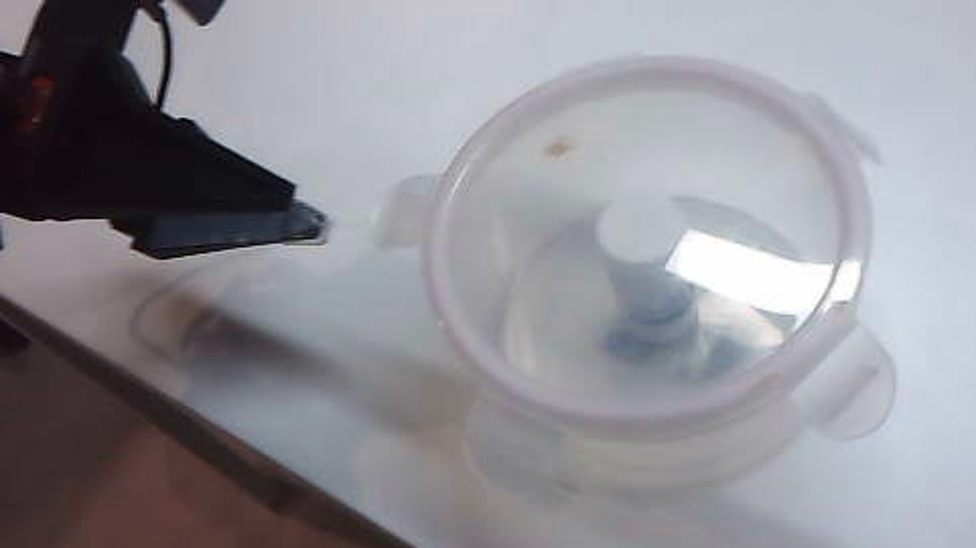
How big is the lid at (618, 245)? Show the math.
Physical span ≈ 15.4 cm
Edge pixels: (427, 245), (867, 245)
Span in the image = 867 − 427 = 440 px
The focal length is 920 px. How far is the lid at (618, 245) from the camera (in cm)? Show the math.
Depth = focal length × physical span ÷ span in the image = 920 × 15.4 ÷ 440 = 32.2 cm
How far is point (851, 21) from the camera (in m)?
0.47
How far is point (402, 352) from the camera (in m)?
0.42
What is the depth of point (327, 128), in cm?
52.3
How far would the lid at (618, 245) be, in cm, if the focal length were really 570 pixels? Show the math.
Depth = focal length × physical span ÷ span in the image = 570 × 15.4 ÷ 440 = 19.9 cm
